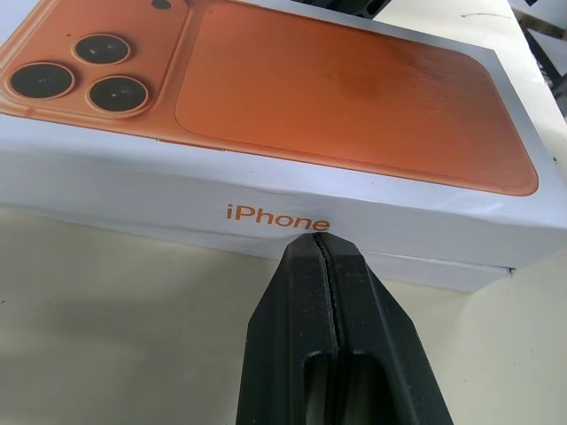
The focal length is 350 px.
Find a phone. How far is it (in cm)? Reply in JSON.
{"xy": [217, 74], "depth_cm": 10.0}
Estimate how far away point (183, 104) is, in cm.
9.2
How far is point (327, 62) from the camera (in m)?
0.113
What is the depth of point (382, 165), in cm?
9.2
